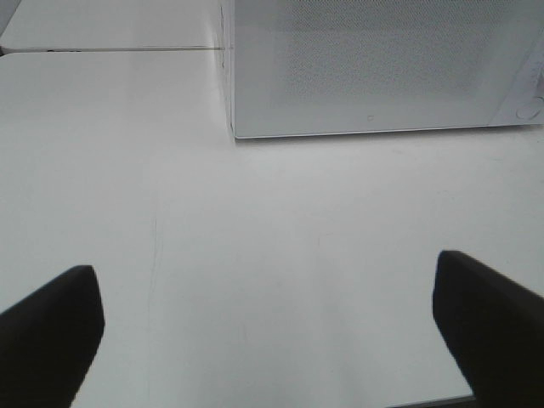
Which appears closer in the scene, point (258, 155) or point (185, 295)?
point (185, 295)

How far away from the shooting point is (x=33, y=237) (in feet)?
1.432

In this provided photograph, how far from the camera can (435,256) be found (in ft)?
1.455

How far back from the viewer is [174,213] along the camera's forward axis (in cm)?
46.6

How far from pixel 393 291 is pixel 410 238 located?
71 mm

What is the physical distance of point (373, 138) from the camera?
568 millimetres

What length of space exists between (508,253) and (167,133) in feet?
1.404

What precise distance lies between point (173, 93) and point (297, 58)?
9.27 inches

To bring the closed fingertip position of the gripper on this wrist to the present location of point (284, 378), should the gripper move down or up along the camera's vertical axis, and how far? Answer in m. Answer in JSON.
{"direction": "down", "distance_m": 0.130}

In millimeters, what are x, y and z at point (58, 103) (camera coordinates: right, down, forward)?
(-295, -114, 588)

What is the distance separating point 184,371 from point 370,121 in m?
0.360

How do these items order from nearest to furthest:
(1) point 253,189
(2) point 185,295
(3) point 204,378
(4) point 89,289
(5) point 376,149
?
(4) point 89,289 < (3) point 204,378 < (2) point 185,295 < (1) point 253,189 < (5) point 376,149

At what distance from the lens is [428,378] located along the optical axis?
359mm

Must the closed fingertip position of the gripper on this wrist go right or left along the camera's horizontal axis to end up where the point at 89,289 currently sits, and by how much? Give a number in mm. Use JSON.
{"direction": "left", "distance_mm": 49}

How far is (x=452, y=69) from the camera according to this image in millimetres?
493

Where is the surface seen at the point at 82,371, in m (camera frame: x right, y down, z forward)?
(-0.049, 0.048, 0.109)

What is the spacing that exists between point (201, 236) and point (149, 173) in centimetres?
11.6

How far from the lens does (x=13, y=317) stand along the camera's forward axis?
90 mm

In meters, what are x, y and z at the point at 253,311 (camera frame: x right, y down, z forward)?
(-0.016, 0.118, 0.392)

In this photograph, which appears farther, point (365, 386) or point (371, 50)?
point (371, 50)

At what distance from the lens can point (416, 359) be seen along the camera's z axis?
370mm

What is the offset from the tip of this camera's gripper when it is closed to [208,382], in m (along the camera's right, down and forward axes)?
(-0.051, 0.131, 0.228)

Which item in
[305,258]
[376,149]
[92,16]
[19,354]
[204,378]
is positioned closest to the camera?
[19,354]

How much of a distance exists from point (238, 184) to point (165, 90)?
0.714ft

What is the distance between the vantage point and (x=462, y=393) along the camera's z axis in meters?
0.352

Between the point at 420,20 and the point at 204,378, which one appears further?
the point at 420,20

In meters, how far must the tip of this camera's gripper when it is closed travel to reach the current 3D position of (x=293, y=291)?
0.297
